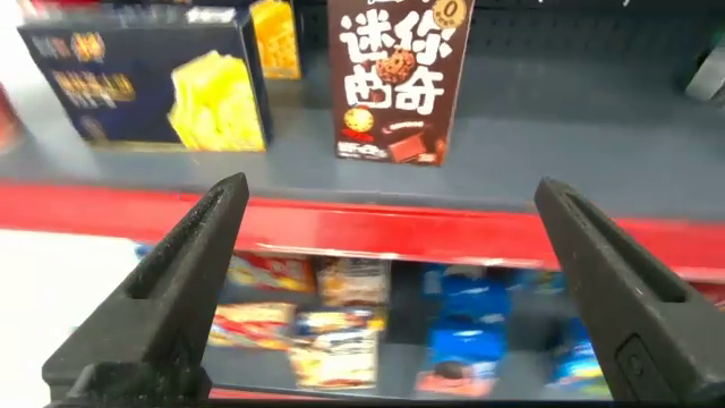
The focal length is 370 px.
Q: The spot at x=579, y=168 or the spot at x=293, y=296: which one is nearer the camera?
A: The spot at x=579, y=168 is closest.
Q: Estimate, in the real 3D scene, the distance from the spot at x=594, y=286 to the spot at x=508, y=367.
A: approx 540 millimeters
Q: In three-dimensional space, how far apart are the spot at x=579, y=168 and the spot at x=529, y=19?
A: Estimated: 239 millimeters.
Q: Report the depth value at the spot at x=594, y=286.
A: The spot at x=594, y=286 sits about 94 millimeters away.
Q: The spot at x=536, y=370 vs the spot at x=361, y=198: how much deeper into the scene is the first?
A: 281 millimeters farther.
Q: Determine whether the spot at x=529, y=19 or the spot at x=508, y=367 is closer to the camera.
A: The spot at x=529, y=19 is closer.
